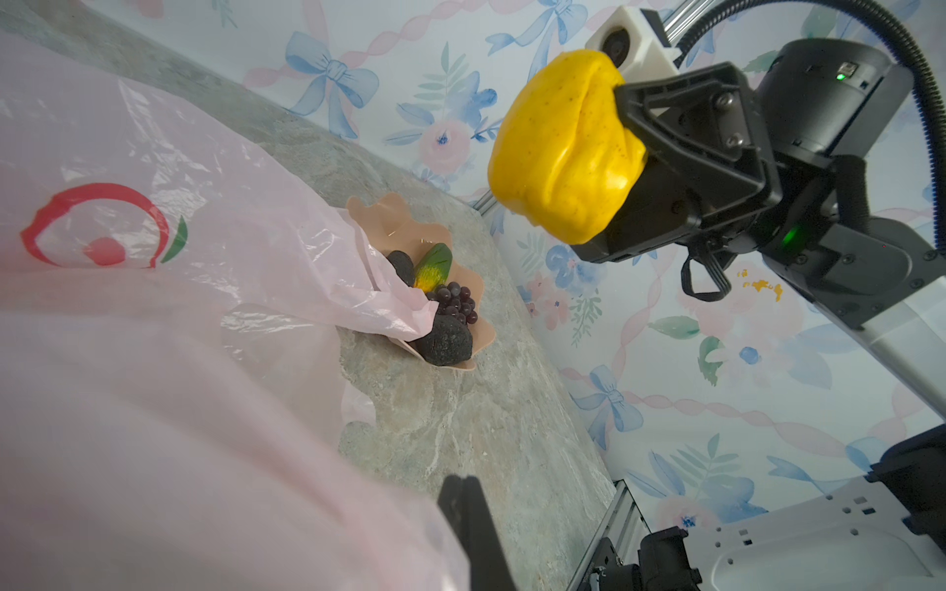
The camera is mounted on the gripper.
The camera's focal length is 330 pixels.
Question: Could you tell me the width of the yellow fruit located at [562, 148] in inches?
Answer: Maybe 2.6 inches.

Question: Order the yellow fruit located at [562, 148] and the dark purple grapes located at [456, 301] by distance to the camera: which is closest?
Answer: The yellow fruit is nearer the lens.

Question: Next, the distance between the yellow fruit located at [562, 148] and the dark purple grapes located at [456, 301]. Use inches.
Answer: The distance is about 12.2 inches.

